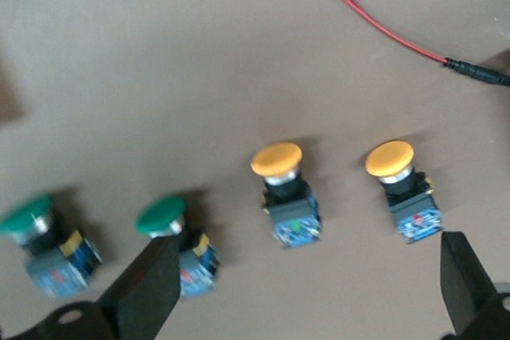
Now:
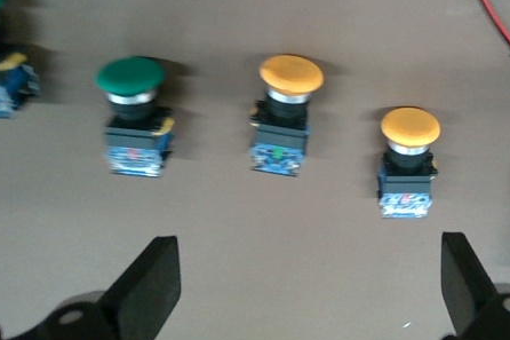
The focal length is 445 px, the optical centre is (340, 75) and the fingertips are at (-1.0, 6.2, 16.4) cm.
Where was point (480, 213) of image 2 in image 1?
[499, 205]
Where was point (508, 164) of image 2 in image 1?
[494, 152]
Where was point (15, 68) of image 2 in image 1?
[78, 244]
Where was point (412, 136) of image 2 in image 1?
[391, 165]
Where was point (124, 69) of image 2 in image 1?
[154, 210]
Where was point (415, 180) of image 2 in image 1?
[416, 200]
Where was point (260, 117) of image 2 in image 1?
[269, 204]
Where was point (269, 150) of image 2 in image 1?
[287, 227]
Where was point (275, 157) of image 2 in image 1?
[295, 230]
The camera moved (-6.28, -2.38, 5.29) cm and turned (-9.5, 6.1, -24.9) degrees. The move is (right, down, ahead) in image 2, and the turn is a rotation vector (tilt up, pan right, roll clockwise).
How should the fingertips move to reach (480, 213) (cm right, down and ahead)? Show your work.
Match in image 1: (499, 205)
Lens distortion: small
With the camera's turn undone = (499, 205) rotated by (9.5, -6.1, 24.9) degrees = (394, 169)
Parallax in x = 394 - 480 = -86 px
Pixels from centre = 394 - 340 = 54 px
Depth = (focal length * move right - pixels from centre * move ahead) / parallax = (445 * (-6.28) - 54 * 5.29) / (-86) = (-2794.6 - 285.66) / (-86) = -3080.26 / (-86) = 35.8 cm
Right of the camera = (x - centre x) * depth / focal length = (480 - 340) * 35.8 / 445 = 11.3 cm
Down from the camera = (y - centre y) * depth / focal length = (213 - 75) * 35.8 / 445 = 11.1 cm
Offset = (right, down, depth) - fingertips = (11.3, 11.1, 35.8) - (-1.0, 6.2, 16.4) = (12.3, 4.9, 19.4) cm
Between the fingers? no
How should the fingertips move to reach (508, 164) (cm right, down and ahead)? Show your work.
Match in image 1: (494, 152)
Lens distortion: small
With the camera's turn undone = (494, 152) rotated by (9.5, -6.1, 24.9) degrees = (412, 123)
Parallax in x = 412 - 508 = -96 px
Pixels from centre = 412 - 340 = 72 px
Depth = (focal length * move right - pixels from centre * move ahead) / parallax = (445 * (-6.28) - 72 * 5.29) / (-96) = (-2794.6 - 380.88) / (-96) = -3175.48 / (-96) = 33.1 cm
Right of the camera = (x - centre x) * depth / focal length = (508 - 340) * 33.1 / 445 = 12.5 cm
Down from the camera = (y - centre y) * depth / focal length = (164 - 75) * 33.1 / 445 = 6.6 cm
Offset = (right, down, depth) - fingertips = (12.5, 6.6, 33.1) - (-1.0, 6.2, 16.4) = (13.5, 0.4, 16.7) cm
Between the fingers? no
